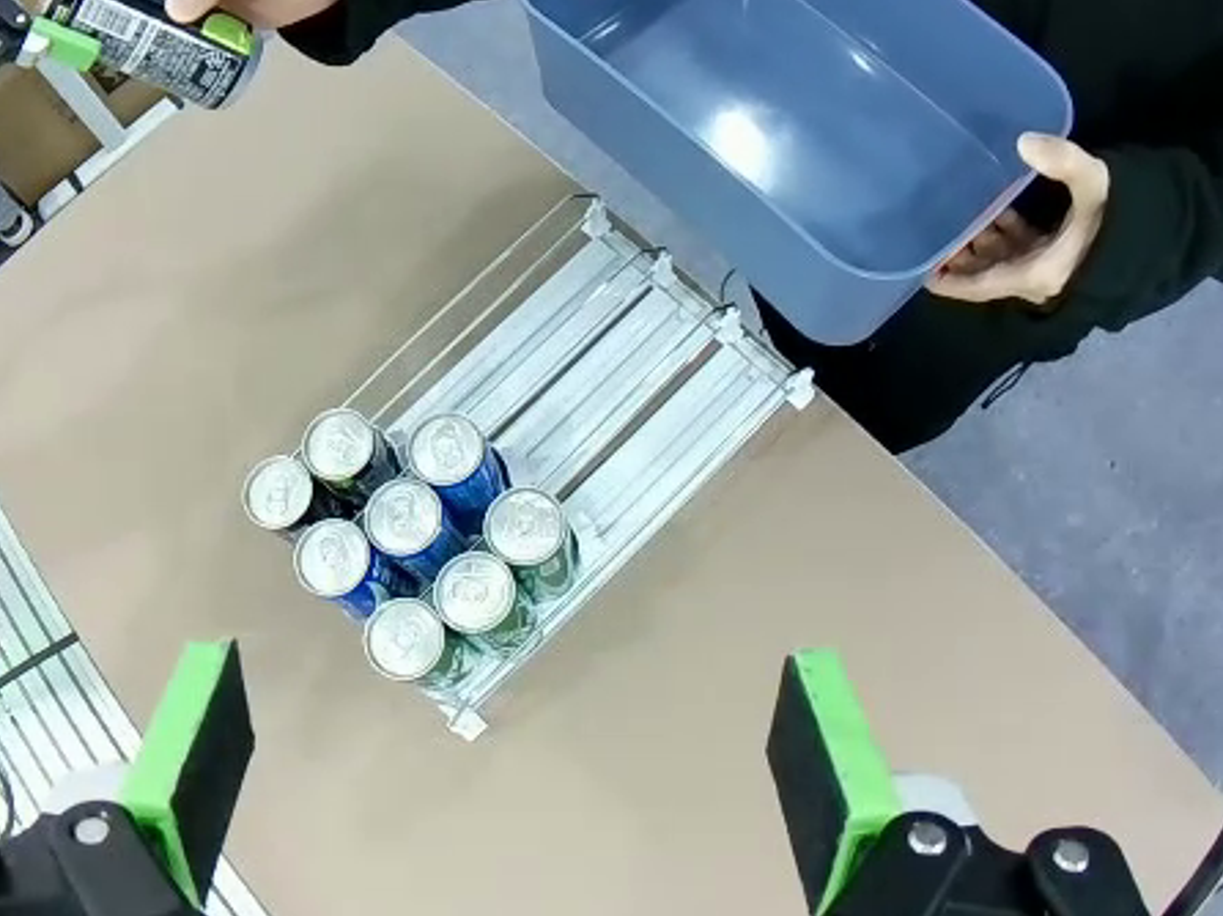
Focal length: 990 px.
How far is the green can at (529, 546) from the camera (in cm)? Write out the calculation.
Physical size ≈ 4.5 cm
Opposite edges: (507, 563), (565, 521)
Size in pixels = √((565 - 507)² + (563 - 521)²) = 72 px
Depth = focal length × physical size / size in pixels = 990 × 4.5 / 72 = 61.9 cm
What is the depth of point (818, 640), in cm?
68.7
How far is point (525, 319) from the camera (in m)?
0.818
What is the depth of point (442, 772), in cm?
70.1
